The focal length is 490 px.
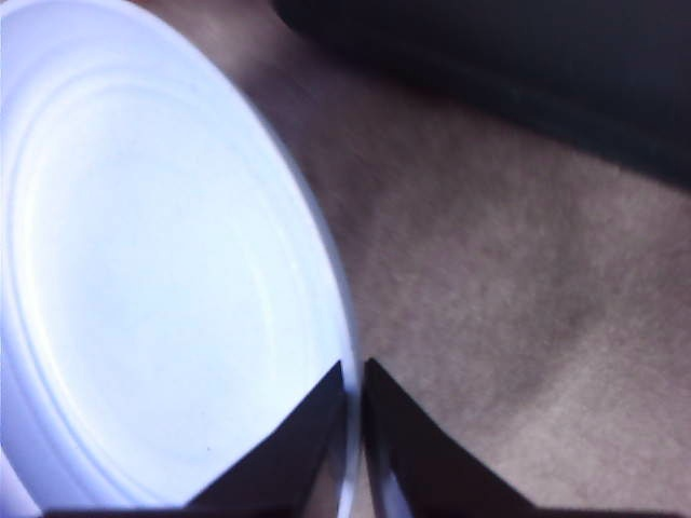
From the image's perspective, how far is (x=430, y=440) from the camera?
81 millimetres

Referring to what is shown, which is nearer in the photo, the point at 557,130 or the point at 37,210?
the point at 557,130

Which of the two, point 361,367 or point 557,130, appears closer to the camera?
point 361,367

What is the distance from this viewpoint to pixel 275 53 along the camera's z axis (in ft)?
0.748

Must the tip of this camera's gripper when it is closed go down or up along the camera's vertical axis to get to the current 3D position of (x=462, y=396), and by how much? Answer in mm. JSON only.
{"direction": "down", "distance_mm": 25}

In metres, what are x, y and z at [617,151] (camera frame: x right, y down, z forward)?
(0.087, -0.035, 0.162)

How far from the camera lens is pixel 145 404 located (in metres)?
0.182

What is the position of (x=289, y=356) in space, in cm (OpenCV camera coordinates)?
(-1.9, 2.9, 14.3)

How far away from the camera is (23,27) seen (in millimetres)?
144

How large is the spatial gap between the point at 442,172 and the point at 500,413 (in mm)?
95

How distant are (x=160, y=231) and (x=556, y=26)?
0.501 feet

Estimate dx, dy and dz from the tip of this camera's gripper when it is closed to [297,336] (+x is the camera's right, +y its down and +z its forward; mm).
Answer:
(-17, -7, 17)

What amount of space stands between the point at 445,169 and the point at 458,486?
0.466 ft

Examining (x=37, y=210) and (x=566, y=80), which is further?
(x=37, y=210)

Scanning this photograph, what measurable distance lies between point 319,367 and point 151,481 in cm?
9.9

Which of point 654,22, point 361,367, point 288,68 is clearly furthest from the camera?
point 288,68

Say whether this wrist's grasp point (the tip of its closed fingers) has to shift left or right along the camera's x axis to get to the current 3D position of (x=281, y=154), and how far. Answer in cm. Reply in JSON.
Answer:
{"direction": "left", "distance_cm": 2.0}

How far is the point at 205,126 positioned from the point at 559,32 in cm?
12.4

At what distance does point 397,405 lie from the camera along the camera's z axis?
0.308ft

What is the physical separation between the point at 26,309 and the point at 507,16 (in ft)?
0.744

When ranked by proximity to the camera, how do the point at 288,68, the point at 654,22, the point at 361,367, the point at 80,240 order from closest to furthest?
the point at 361,367, the point at 654,22, the point at 80,240, the point at 288,68

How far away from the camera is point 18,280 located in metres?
0.208

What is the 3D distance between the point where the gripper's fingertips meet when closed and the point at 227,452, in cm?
6.6

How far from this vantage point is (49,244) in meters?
0.195

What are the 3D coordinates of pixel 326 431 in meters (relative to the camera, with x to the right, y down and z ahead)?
(-0.005, 0.030, 0.085)

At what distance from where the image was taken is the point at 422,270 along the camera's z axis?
0.647ft

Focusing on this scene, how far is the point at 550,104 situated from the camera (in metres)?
0.171
